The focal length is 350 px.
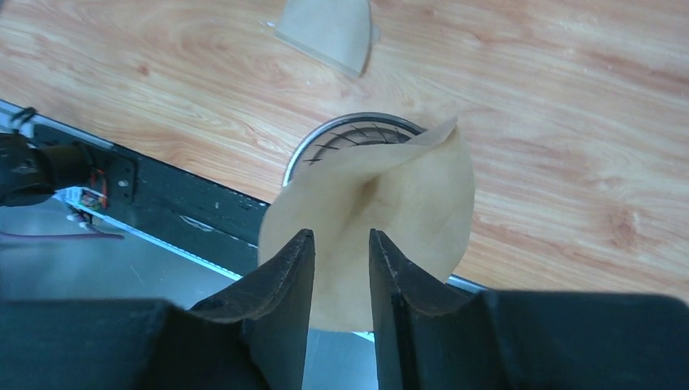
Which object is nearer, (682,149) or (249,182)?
(682,149)

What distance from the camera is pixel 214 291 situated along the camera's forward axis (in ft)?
1.718

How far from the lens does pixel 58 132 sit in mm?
531

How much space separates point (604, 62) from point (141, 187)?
584 mm

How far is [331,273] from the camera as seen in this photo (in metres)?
0.174

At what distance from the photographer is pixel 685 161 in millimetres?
317

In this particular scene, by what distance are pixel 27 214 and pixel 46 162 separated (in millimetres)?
237

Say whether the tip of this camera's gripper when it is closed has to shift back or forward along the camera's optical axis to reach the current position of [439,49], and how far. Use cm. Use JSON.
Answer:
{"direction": "forward", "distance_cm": 20.4}

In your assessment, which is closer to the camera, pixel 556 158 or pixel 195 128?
pixel 556 158

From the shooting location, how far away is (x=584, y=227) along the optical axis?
1.166 ft

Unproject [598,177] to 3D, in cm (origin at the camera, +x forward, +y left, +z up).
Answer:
(34.0, -25.4, 1.5)

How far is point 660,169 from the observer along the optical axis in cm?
32.3

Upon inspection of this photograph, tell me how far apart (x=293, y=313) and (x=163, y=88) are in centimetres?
47.0

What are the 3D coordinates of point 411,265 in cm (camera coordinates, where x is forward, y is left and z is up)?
(9.7, -2.0, -2.0)

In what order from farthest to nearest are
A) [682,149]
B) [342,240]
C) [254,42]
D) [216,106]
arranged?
1. [216,106]
2. [254,42]
3. [682,149]
4. [342,240]

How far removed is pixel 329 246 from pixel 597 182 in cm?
31.0

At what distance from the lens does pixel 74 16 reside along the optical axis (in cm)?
47.7

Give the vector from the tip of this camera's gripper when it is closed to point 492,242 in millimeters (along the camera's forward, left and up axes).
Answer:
(238, -175, -37)

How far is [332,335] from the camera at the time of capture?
47.9 centimetres

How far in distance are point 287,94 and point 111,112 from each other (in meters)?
0.281

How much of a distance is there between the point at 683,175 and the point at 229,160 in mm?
487

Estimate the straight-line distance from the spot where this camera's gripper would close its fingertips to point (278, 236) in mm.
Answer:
26

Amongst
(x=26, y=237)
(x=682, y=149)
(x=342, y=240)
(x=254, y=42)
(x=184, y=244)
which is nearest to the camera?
(x=342, y=240)

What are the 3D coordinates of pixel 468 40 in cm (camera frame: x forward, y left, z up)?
(34.4, -12.6, 15.2)

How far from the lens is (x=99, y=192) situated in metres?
0.535

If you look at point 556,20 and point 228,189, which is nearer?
point 556,20

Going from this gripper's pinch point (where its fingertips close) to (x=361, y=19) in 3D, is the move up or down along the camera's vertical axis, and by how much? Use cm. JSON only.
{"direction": "up", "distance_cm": 20.1}
